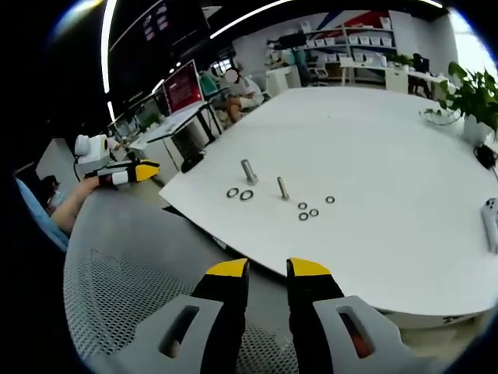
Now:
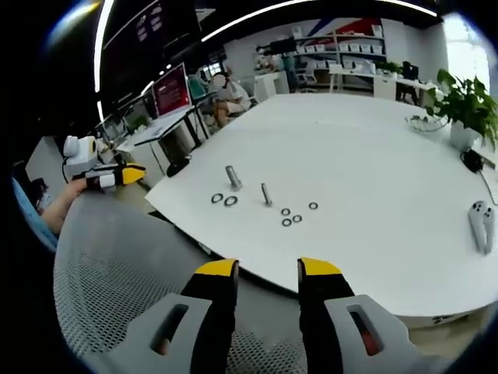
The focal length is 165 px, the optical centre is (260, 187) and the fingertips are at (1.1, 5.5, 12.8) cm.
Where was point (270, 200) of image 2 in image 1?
[286, 194]
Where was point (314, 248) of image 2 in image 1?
[328, 243]
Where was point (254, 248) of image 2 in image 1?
[271, 242]
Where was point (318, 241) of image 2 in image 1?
[334, 236]
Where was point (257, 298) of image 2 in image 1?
[272, 294]
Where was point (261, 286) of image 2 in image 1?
[275, 281]
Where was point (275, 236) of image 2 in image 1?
[291, 230]
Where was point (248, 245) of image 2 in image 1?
[264, 240]
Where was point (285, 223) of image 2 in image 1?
[302, 217]
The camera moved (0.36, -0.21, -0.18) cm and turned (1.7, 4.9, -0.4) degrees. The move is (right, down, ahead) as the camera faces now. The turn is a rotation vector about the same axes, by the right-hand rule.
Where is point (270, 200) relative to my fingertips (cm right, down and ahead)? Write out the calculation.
Same point in image 1: (286, 194)
Lens distortion: small
Without the rotation = (286, 194) rotated by (-1.7, -4.9, 0.4) degrees = (272, 199)
Disparity in x = 272 − 270 = 2 px, too small to triangulate
Depth ≈ 36.1 cm
Right of the camera = (x − centre x) × depth ÷ focal length = (270 − 260) × 36.1 ÷ 165 = 2.2 cm
Down from the camera = (y − centre y) × depth ÷ focal length = (200 − 187) × 36.1 ÷ 165 = 2.8 cm
From the fingertips = (right, down, depth) − fingertips = (2.2, 2.8, 36.1) − (1.1, 5.5, 12.8) = (1.1, -2.7, 23.3) cm
Would the fingertips close on that exact spot? no
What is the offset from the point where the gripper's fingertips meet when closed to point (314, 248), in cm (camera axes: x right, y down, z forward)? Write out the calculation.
Same point in image 1: (328, 243)
Lens distortion: small
Without the rotation = (328, 243) rotated by (-1.7, -4.9, 0.4) degrees = (312, 247)
Disparity in x = 312 − 314 = -2 px, too small to triangulate
Depth ≈ 26.5 cm
Right of the camera ≈ 9.6 cm
Down from the camera ≈ 10.7 cm
From the fingertips = (right, down, depth) − fingertips = (9.6, 10.7, 26.5) − (1.1, 5.5, 12.8) = (8.5, 5.2, 13.7) cm
Would the fingertips close on that exact spot? no
